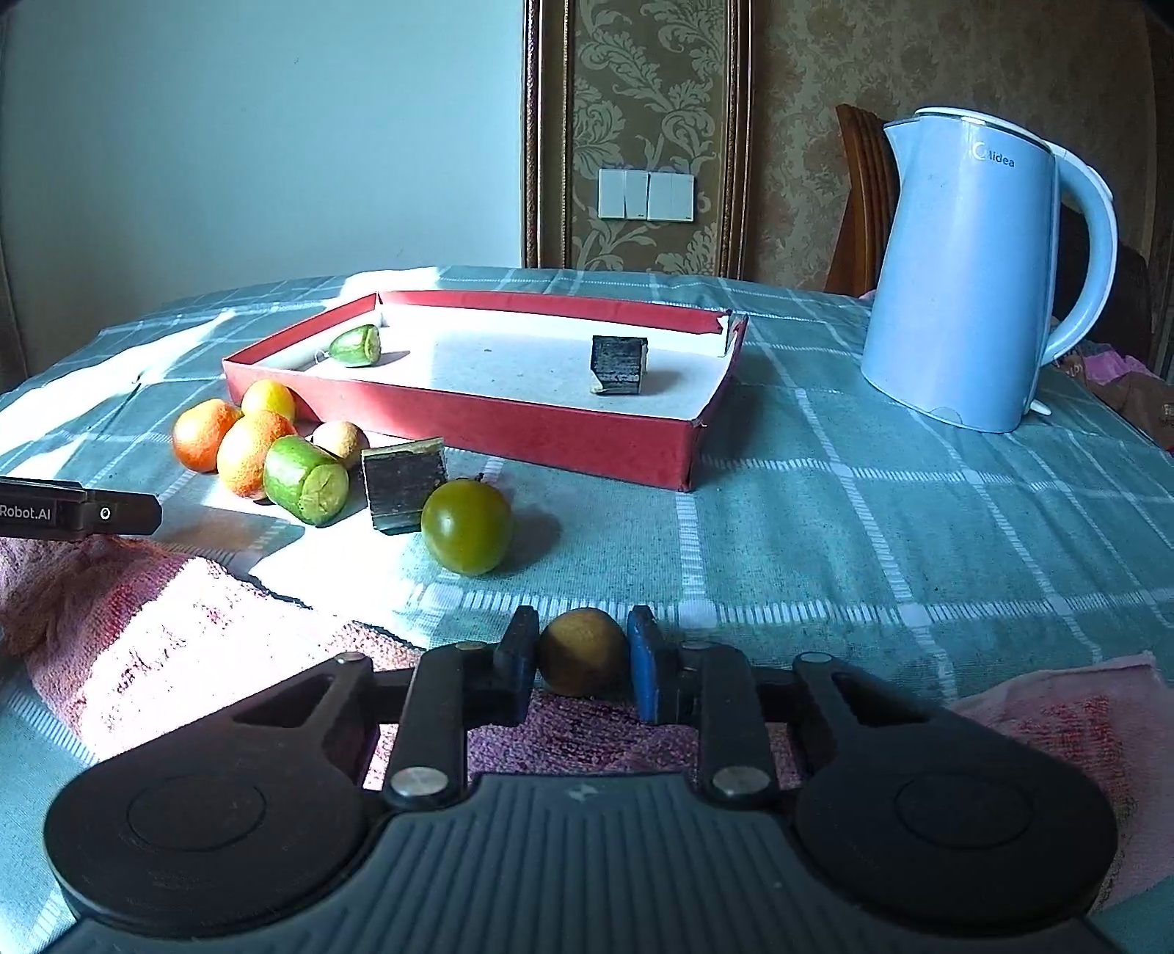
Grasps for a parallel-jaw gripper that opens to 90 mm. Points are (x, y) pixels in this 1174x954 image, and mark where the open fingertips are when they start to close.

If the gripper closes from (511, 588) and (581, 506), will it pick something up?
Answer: No

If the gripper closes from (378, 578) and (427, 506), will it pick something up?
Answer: No

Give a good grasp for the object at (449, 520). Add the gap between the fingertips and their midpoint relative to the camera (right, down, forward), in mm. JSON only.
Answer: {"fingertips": [[384, 547], [560, 552]], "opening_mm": 67, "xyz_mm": [-41, 23, 200]}

